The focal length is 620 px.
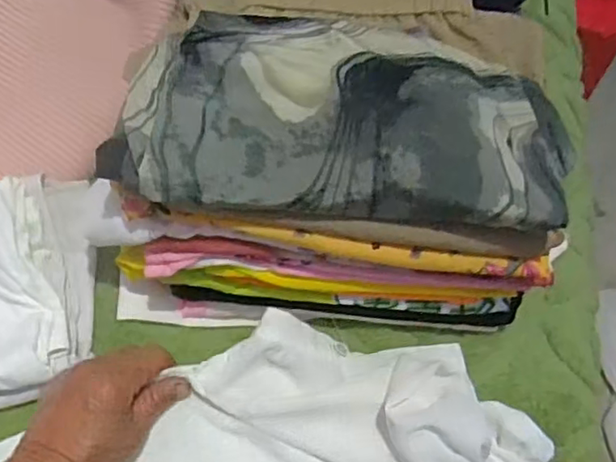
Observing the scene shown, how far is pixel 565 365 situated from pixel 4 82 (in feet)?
1.729

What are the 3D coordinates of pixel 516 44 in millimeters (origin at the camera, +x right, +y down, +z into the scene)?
(149, -134, 457)

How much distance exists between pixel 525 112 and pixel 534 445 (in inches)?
8.97

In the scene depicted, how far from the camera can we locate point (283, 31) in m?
0.388

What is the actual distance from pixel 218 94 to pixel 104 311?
0.218 metres

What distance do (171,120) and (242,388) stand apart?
18.6 centimetres

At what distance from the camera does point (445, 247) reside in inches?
14.84

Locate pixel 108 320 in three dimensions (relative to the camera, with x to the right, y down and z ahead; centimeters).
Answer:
(-15.7, 7.0, 47.7)

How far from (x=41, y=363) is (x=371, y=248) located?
0.803 ft

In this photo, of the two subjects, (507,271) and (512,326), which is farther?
(512,326)

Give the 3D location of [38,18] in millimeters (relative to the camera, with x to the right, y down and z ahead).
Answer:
(-245, -193, 559)

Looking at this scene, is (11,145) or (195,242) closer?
(195,242)

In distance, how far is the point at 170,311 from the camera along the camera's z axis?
481 millimetres

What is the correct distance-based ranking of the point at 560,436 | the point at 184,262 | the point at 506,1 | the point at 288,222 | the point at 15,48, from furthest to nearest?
the point at 506,1 > the point at 15,48 > the point at 560,436 > the point at 184,262 > the point at 288,222

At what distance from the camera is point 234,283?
16.93 inches

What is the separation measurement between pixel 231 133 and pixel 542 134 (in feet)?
0.605

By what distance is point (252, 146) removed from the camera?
350 mm

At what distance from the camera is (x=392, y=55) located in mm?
374

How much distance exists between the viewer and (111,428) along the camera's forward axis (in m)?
0.360

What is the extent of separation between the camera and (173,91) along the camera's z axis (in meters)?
0.356

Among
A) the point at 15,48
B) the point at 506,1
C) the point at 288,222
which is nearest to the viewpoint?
the point at 288,222

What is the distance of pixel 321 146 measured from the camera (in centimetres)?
34.7

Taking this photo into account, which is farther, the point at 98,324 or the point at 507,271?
the point at 98,324
